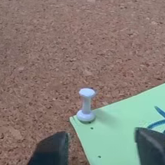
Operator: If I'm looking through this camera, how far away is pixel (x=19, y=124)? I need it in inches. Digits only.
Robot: 5.1
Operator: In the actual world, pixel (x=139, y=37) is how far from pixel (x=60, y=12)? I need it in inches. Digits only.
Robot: 2.4
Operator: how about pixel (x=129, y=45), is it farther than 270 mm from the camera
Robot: No.
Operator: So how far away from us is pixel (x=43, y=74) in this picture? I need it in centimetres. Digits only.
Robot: 15.6
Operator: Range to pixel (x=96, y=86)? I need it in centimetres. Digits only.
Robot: 14.7
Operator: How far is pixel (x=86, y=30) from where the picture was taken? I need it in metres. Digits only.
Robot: 0.189
